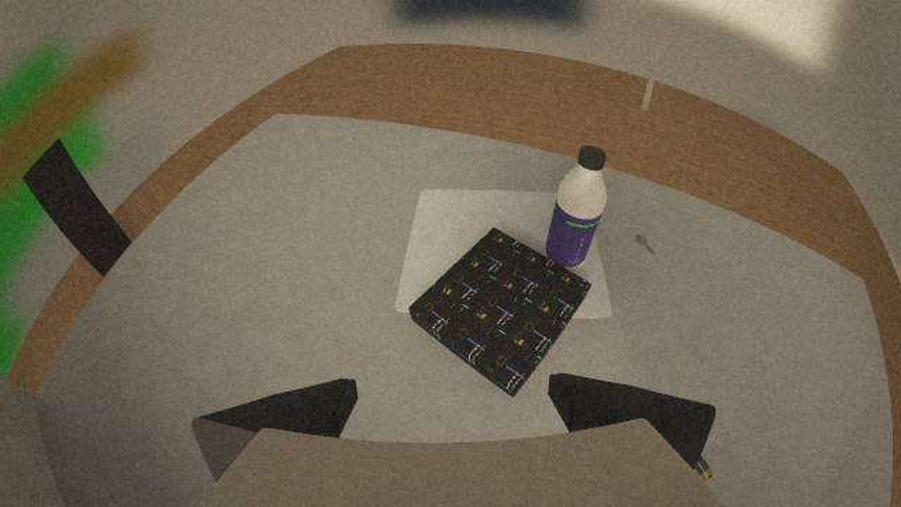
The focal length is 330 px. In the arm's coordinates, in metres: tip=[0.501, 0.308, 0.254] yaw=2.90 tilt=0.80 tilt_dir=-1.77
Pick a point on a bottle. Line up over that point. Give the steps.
Bottle: pixel (577, 210)
Where the gripper would land if lowered straight down: (464, 446)
Gap right in the image ≈ 0.140 m
Gap up in the image ≈ 0.217 m
Image right, in the arm's axes = (cos(yaw), sin(yaw)) = (cos(2.90), sin(2.90)) = (-0.971, 0.239)
Image up, in the arm's axes = (-sin(yaw), cos(yaw)) = (-0.239, -0.971)
Move = gap right × image right + gap up × image up = 0.140 × (-0.971, 0.239) + 0.217 × (-0.239, -0.971) = (-0.188, -0.177) m
New position = tip + move = (0.501, 0.308) + (-0.188, -0.177) = (0.313, 0.131) m
Distance to move = √((-0.188)² + (-0.177)²) = 0.258 m
Lined up to begin with (within 0.02 m)? 0.258 ≥ 0.02, so no
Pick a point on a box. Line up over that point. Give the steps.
Box: pixel (500, 309)
Where the gripper would land if lowered straight down: (464, 446)
Gap right in the image ≈ 0.048 m
Gap up in the image ≈ 0.148 m
Image right, in the arm's axes = (cos(yaw), sin(yaw)) = (cos(2.90), sin(2.90)) = (-0.971, 0.239)
Image up, in the arm's axes = (-sin(yaw), cos(yaw)) = (-0.239, -0.971)
Move = gap right × image right + gap up × image up = 0.048 × (-0.971, 0.239) + 0.148 × (-0.239, -0.971) = (-0.082, -0.132) m
New position = tip + move = (0.501, 0.308) + (-0.082, -0.132) = (0.419, 0.176) m
Distance to move = √((-0.082)² + (-0.132)²) = 0.155 m
Lined up to begin with (within 0.02 m)? 0.155 ≥ 0.02, so no
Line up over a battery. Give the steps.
Battery: pixel (704, 469)
Where the gripper would land if lowered straight down: (464, 446)
Gap right in the image ≈ 0.269 m
Gap up in the image ≈ -0.084 m
Image right, in the arm's axes = (cos(yaw), sin(yaw)) = (cos(2.90), sin(2.90)) = (-0.971, 0.239)
Image up, in the arm's axes = (-sin(yaw), cos(yaw)) = (-0.239, -0.971)
Move = gap right × image right + gap up × image up = 0.269 × (-0.971, 0.239) + (-0.084) × (-0.239, -0.971) = (-0.241, 0.146) m
New position = tip + move = (0.501, 0.308) + (-0.241, 0.146) = (0.260, 0.454) m
Distance to move = √((-0.241)² + 0.146²) = 0.282 m
Lined up to begin with (within 0.02 m)? 0.282 ≥ 0.02, so no
